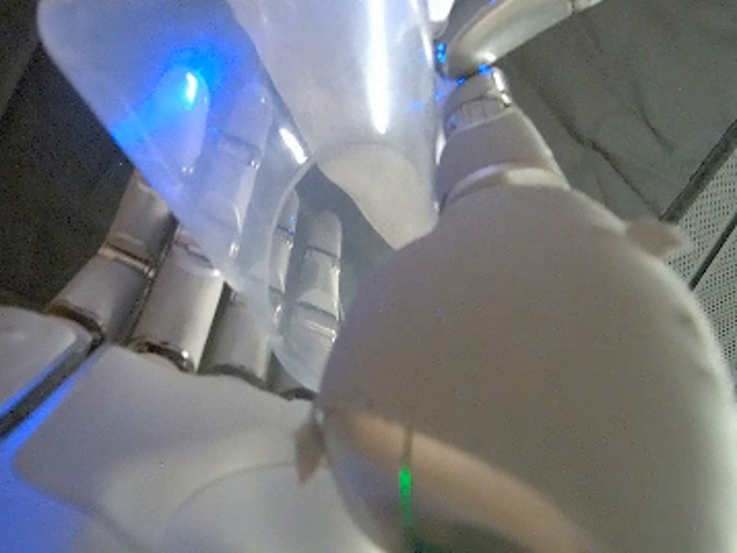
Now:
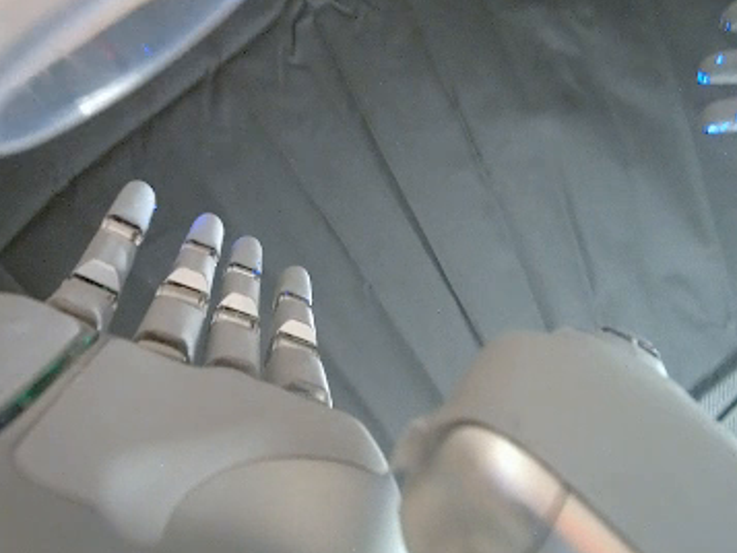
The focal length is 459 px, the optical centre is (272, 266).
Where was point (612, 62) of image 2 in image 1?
out of view
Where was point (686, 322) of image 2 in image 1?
[720, 44]
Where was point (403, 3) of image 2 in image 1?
out of view
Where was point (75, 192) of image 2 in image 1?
out of view
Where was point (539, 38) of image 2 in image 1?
out of view
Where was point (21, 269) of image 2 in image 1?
out of view
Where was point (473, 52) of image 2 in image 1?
out of view
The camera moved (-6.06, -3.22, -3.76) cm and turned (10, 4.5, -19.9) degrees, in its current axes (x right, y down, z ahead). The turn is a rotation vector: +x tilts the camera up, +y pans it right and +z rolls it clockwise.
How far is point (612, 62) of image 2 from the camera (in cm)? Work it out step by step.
In image 1: out of view, so can't triangulate
Depth by eye ≈ 57.1 cm
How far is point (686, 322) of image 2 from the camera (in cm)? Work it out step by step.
In image 1: (720, 44)
Lens distortion: small, but non-square pixels can throw off triangulation
Depth by eye ≈ 67.8 cm
